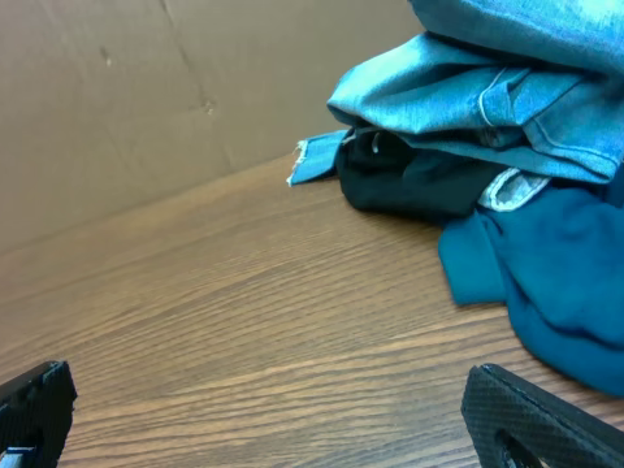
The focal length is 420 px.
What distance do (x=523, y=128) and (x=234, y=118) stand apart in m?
0.400

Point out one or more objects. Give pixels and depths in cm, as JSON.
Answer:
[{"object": "black garment", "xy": [415, 176], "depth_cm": 36.4}, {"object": "teal garment", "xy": [584, 293], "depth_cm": 25.4}, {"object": "denim", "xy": [507, 85], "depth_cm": 30.0}, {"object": "brown cardboard wall", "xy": [51, 105], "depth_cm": 54.9}]

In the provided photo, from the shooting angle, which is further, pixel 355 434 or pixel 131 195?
pixel 131 195

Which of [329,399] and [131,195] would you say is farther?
[131,195]

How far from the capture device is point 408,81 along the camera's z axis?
351mm

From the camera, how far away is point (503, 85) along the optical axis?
0.299m

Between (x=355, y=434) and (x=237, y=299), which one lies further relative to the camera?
(x=237, y=299)

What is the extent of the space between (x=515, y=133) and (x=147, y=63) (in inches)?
17.92

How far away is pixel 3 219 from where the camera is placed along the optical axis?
63.1 centimetres

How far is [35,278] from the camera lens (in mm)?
546

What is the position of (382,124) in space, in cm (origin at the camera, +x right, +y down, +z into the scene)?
(5.9, -9.4, 36.7)

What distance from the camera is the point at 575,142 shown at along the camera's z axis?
12.03 inches

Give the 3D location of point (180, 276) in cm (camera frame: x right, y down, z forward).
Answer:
(-14.5, 4.6, 44.9)

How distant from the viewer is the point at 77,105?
555 mm

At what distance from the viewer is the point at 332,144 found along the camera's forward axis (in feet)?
1.852

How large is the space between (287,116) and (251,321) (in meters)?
0.343

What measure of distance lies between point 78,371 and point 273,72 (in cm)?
43.1

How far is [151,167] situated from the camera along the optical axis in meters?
0.617
